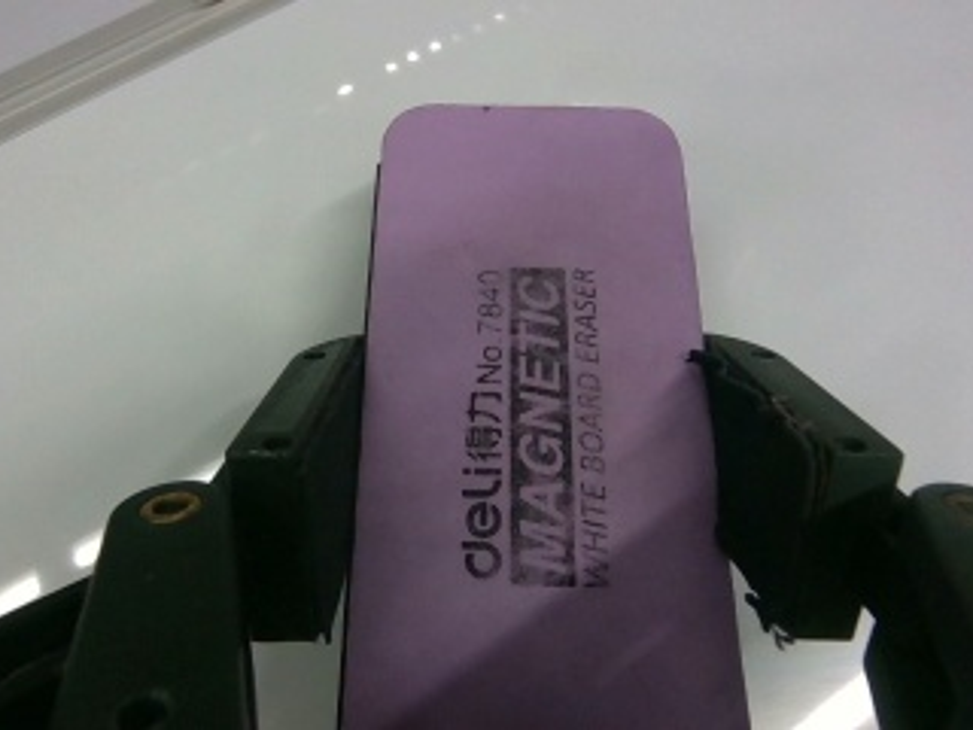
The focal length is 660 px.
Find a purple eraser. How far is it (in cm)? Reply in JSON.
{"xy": [542, 615], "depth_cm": 7.7}
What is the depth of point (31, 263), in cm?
13.6
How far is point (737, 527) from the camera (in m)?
0.078
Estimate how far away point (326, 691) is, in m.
0.104
